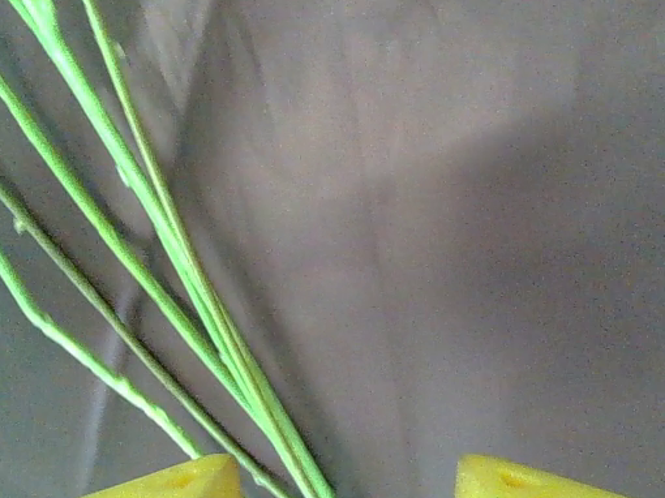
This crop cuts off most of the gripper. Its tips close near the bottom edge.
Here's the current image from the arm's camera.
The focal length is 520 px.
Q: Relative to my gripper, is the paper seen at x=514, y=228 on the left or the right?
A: right
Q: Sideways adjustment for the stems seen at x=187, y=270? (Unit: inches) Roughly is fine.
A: 2 in to the left
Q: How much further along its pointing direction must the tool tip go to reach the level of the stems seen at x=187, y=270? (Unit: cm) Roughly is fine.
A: 9 cm
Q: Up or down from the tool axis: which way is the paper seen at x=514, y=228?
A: up
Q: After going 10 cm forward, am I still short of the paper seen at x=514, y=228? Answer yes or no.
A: no
